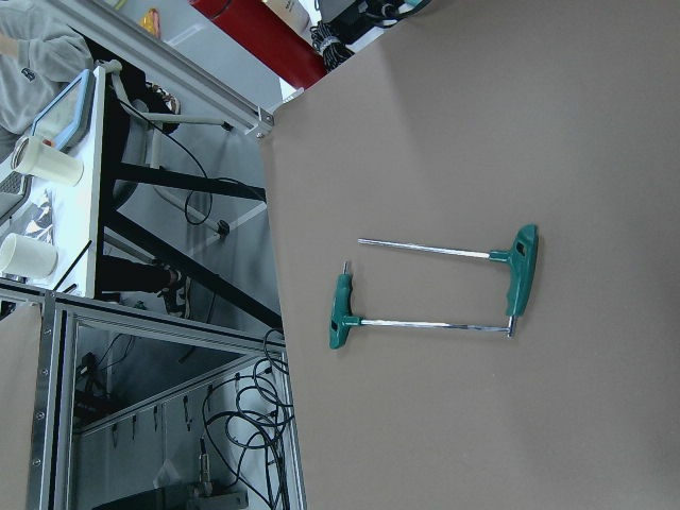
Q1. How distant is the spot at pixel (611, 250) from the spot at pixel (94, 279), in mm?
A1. 1013

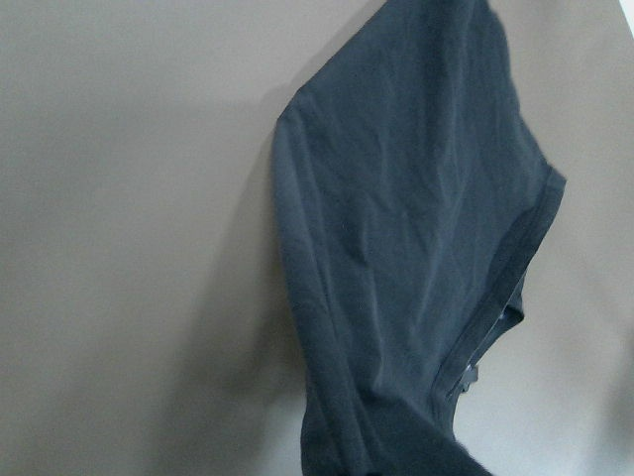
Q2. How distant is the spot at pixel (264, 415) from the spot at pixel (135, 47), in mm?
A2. 221

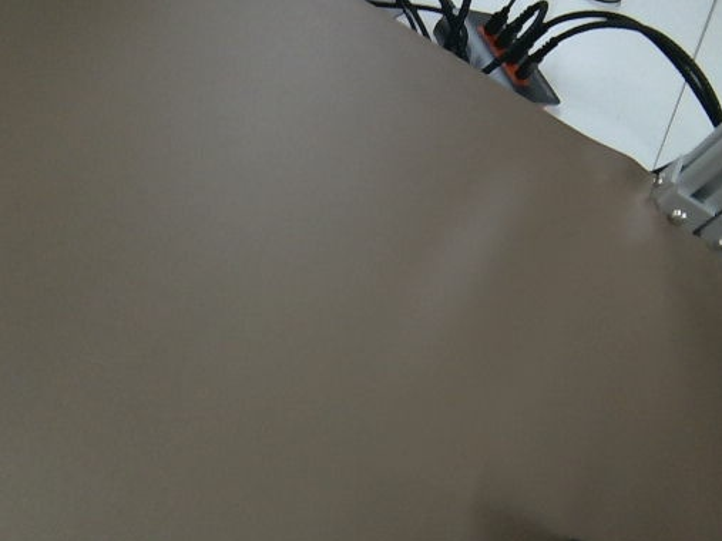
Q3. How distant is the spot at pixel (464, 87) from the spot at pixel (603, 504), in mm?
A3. 251

